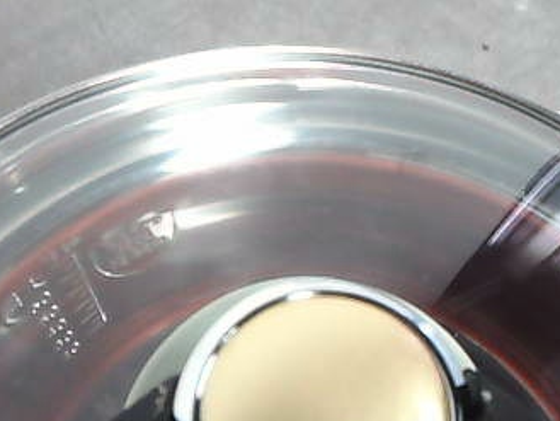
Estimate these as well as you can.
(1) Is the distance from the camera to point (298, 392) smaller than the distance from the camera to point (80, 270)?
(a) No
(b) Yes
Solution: b
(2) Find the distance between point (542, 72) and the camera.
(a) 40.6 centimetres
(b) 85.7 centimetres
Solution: a
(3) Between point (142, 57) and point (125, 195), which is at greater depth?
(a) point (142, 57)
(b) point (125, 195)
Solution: a
